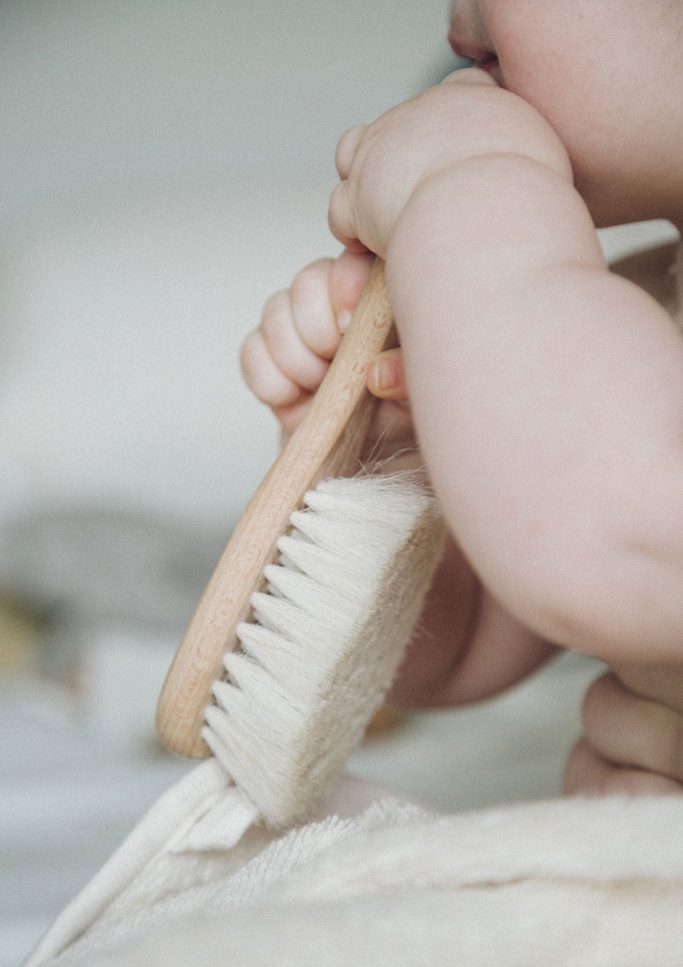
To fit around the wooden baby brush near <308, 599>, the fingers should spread 48 mm.
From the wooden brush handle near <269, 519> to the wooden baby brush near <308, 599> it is 21 mm.
